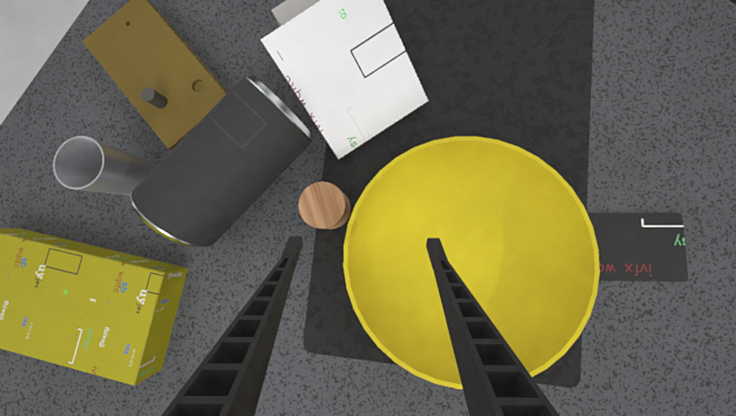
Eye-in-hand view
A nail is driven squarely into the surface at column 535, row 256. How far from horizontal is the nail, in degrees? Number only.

53

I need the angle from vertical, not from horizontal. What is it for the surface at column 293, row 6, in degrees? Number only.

90

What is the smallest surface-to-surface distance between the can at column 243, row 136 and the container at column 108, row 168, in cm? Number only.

1.4

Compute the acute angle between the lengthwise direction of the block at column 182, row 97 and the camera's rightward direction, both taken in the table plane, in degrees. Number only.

49

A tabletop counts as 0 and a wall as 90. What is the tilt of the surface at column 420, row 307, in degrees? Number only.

27

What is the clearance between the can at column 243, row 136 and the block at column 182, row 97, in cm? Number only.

1.7

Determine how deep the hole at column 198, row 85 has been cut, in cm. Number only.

0.3

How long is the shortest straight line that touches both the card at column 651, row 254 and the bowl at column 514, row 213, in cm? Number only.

3.0

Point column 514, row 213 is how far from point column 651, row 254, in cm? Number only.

11.3

